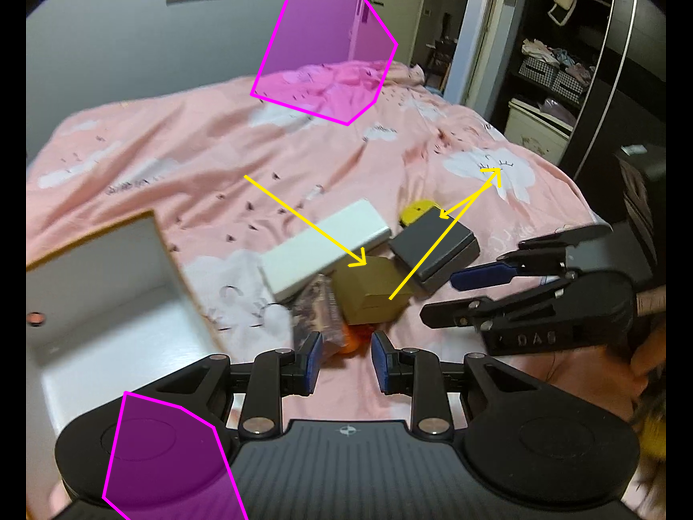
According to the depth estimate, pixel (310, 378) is ten centimetres from the camera.
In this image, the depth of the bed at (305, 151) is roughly fifty-three centimetres.
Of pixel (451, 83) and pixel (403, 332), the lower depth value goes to pixel (403, 332).
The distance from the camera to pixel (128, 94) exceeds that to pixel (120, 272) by ninety-two centimetres.
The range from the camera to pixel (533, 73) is one hundred forty-four centimetres.
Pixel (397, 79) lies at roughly one hundred six centimetres from the camera.
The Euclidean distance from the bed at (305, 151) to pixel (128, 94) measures one hundred fifty-six centimetres.
